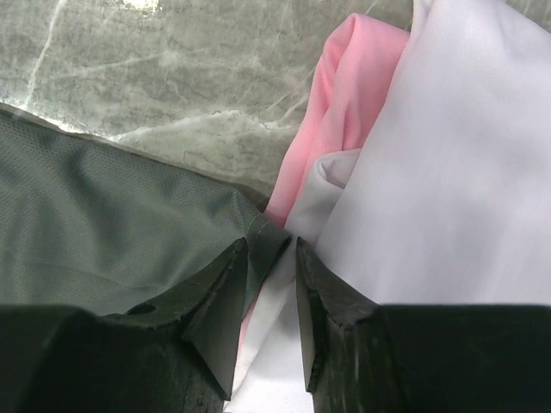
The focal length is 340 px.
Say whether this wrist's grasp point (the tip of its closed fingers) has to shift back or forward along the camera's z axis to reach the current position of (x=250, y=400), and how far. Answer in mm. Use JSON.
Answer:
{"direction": "forward", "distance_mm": 22}

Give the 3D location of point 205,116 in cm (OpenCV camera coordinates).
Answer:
(-3.5, -4.0, 15.4)

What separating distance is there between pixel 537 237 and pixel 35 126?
0.776 ft

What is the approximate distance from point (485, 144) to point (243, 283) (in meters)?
0.114

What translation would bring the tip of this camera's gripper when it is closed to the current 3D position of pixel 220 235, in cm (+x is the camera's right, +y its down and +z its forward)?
(-2.7, -0.2, 2.9)

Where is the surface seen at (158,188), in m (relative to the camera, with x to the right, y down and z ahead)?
(-0.061, -0.008, 0.166)

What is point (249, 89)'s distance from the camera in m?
0.151

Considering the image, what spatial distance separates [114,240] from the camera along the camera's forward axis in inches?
6.92

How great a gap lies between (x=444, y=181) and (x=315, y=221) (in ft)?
0.186

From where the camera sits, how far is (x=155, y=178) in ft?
0.537

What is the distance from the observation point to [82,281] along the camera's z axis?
0.184 m

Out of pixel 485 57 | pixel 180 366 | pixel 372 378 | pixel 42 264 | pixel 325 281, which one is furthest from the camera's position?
pixel 42 264

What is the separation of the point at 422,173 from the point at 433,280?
0.054 m

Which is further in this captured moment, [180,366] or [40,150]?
[40,150]

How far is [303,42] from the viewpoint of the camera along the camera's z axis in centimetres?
14.5

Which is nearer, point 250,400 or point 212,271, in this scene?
point 212,271

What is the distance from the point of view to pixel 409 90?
12.1 cm

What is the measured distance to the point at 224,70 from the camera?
0.480 feet

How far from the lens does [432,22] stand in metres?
0.116

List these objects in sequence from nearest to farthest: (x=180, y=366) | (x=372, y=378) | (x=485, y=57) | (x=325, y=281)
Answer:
(x=372, y=378), (x=180, y=366), (x=325, y=281), (x=485, y=57)

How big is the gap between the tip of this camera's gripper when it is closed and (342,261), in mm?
32

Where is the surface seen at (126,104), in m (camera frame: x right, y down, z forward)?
(-0.069, -0.044, 0.148)

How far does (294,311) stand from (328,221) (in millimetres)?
48

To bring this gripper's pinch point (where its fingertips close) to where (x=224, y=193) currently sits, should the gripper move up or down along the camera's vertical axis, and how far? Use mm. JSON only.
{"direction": "up", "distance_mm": 24}

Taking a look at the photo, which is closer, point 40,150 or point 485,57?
point 485,57

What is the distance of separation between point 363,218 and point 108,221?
12.6 centimetres

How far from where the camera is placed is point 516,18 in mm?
127
